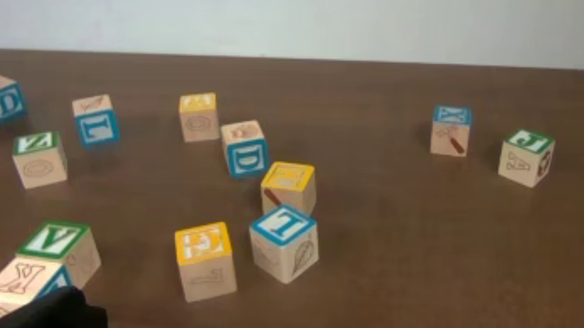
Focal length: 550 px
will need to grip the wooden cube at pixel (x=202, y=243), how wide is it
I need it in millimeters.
30 mm

